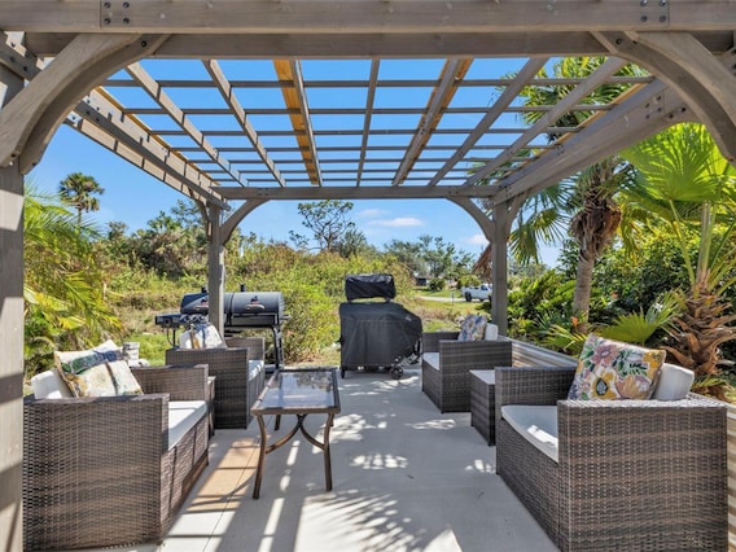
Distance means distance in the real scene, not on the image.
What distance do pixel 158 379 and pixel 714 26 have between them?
3.75m

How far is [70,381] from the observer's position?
2340 mm

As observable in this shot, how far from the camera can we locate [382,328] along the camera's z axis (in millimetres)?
5970

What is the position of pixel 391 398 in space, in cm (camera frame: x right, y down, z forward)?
(26, 136, 497)

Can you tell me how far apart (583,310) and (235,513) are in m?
4.83

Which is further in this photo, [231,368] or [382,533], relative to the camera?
[231,368]

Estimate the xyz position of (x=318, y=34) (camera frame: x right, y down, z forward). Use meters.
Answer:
(-0.26, -1.25, 2.31)

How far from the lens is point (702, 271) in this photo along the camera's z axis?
11.3 ft

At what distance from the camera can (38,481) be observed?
2.07 meters

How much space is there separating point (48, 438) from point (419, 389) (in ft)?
13.2

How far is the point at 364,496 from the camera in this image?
8.78 feet

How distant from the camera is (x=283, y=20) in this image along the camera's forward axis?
2.02 meters

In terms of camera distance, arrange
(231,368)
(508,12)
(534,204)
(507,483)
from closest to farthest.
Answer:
(508,12) < (507,483) < (231,368) < (534,204)

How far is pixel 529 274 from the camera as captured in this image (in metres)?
13.2

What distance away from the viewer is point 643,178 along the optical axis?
4.25 meters

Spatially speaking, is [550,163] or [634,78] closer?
[634,78]

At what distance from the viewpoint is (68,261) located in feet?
12.9

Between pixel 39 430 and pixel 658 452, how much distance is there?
9.59ft

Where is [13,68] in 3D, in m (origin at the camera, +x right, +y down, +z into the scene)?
(-1.67, -0.98, 2.03)

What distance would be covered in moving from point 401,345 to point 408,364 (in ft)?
2.67

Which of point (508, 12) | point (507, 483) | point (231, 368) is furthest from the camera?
point (231, 368)

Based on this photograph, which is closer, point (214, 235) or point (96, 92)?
point (96, 92)

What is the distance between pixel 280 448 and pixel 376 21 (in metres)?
2.95
